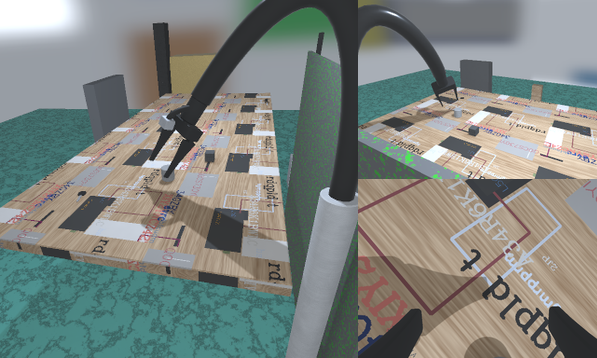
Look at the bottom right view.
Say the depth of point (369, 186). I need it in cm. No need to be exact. 19 cm
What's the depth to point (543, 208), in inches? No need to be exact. 10 in
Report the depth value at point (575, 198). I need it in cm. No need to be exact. 26 cm
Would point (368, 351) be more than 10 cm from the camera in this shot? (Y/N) N
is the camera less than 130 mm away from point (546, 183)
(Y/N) N
